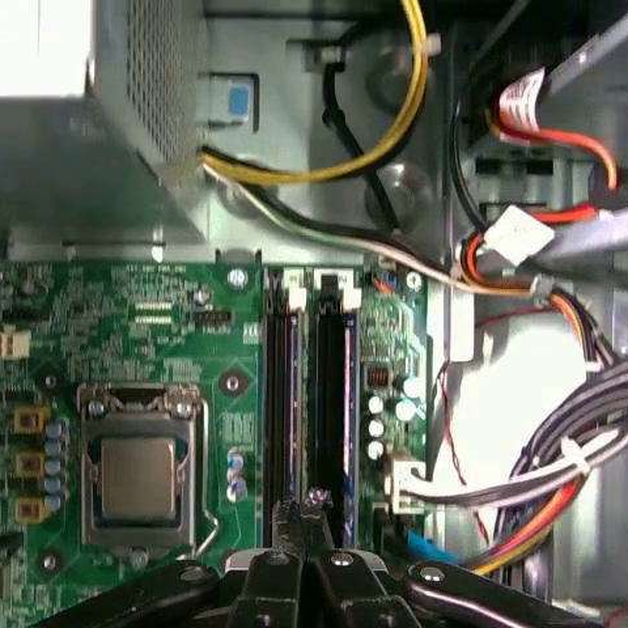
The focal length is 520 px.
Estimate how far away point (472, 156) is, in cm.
21.9
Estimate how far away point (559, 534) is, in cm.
23.3
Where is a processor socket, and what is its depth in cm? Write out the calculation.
Location: (136, 475)
Opposite edges: (138, 437), (138, 522)
Size in the image = 522 − 437 = 85 px
True size ≈ 3.4 cm
Depth = focal length × true size ÷ size in the image = 520 × 3.4 ÷ 85 = 20.8 cm
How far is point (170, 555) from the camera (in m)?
0.212
